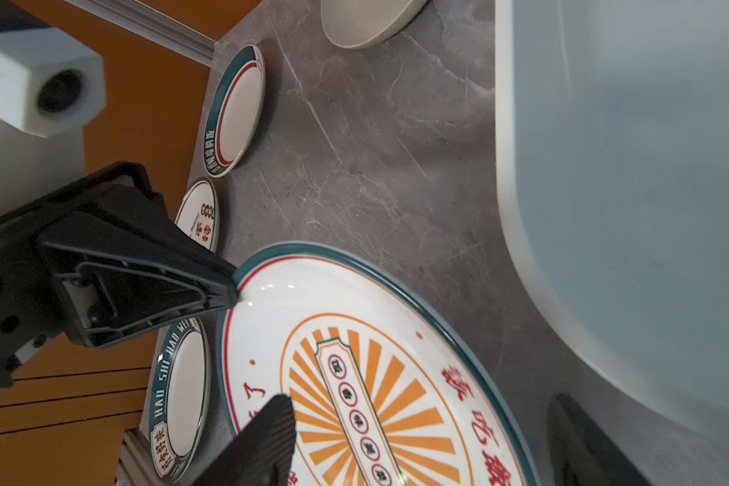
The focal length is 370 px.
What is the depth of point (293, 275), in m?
0.161
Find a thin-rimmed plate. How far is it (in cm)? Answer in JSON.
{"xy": [233, 115], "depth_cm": 60.0}
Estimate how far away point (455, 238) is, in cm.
27.2
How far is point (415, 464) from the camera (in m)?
0.152
